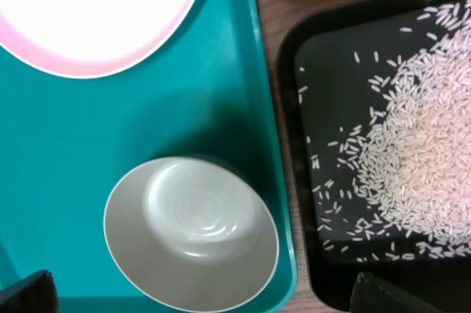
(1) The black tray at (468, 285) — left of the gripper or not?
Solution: No.
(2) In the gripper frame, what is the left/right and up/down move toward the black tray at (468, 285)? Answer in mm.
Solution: 188 mm right, 93 mm down.
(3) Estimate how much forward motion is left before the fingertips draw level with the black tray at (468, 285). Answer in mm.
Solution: Roughly 99 mm.
